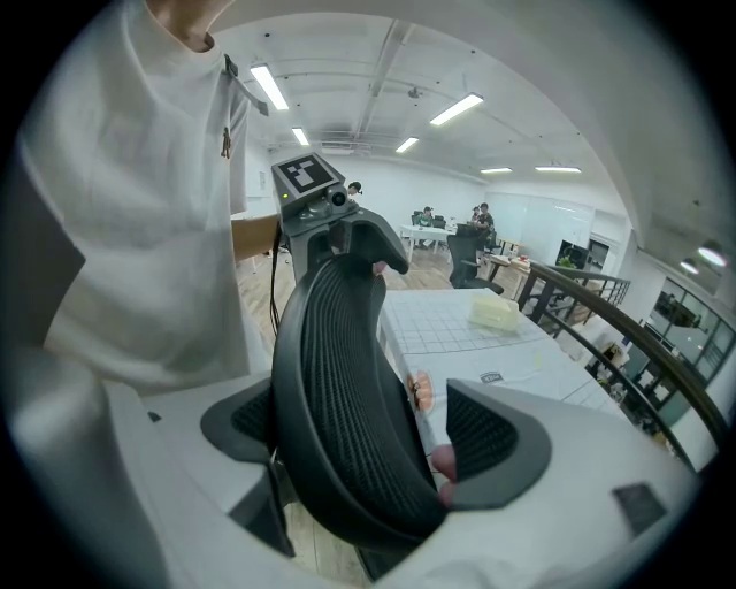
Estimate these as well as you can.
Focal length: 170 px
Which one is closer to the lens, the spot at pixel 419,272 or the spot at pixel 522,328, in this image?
spot at pixel 522,328
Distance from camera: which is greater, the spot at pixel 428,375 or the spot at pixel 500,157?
spot at pixel 500,157
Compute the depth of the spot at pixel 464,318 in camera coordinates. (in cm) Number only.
75
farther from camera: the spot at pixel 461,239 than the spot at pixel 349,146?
No.
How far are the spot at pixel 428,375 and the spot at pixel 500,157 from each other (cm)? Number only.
728
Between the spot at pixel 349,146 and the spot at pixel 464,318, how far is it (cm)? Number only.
572
